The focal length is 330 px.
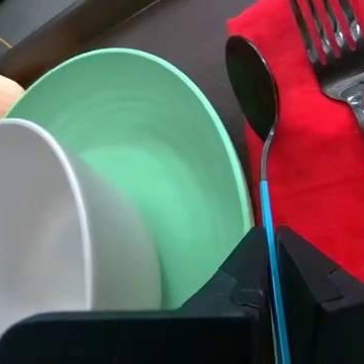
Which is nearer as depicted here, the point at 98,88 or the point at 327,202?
the point at 327,202

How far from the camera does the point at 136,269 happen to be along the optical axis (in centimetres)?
14.8

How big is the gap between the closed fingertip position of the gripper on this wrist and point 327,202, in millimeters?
48

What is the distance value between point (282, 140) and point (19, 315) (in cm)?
20.1

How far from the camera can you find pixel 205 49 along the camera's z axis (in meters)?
0.209

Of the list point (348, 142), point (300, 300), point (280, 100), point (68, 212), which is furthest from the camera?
point (68, 212)

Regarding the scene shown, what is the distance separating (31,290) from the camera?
9.25 inches

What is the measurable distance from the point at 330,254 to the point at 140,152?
13.4 centimetres

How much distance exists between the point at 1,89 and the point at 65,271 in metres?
0.165

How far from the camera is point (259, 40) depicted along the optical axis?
0.566ft

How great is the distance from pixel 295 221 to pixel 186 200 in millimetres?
65

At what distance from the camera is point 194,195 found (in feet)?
0.600

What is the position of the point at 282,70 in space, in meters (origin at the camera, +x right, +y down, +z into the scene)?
(0.052, -0.058, 0.163)

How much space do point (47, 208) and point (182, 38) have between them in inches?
5.72

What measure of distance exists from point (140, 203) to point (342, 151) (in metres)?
0.123

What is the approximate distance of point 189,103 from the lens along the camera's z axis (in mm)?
164

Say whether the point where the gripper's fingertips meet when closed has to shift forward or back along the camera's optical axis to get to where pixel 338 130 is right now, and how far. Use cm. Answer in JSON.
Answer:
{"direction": "forward", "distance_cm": 3.4}

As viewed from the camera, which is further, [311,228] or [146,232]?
[146,232]

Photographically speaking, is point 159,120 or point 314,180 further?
point 159,120

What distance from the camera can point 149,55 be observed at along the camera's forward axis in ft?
0.580

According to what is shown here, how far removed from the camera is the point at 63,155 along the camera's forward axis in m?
0.134

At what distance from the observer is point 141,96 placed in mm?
204

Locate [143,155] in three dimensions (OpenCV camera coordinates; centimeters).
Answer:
(-2.4, -1.7, 21.5)

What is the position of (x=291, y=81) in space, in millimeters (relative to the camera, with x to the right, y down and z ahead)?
(55, -51, 159)

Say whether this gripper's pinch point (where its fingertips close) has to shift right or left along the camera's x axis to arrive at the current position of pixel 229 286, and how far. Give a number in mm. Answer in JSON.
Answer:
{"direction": "left", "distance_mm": 19}

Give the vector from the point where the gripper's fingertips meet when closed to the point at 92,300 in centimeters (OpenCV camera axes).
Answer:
(-5.7, 2.0, 0.7)

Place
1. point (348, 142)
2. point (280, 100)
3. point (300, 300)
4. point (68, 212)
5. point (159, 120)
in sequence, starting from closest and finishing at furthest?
point (300, 300)
point (348, 142)
point (280, 100)
point (159, 120)
point (68, 212)
